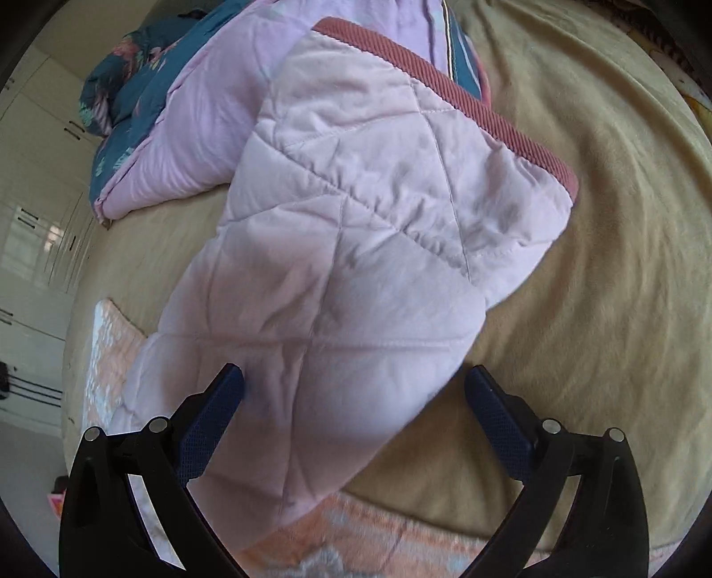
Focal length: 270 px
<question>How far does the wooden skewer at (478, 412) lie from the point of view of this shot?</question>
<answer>Not in frame.</answer>
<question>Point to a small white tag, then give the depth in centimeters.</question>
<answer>Small white tag not visible.</answer>
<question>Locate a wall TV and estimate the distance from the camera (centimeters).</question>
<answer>Not found.</answer>
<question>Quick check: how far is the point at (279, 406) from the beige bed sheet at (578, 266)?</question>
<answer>14 centimeters.</answer>
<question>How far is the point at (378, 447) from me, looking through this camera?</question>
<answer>8 centimeters.</answer>
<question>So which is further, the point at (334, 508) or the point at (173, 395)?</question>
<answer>The point at (173, 395).</answer>
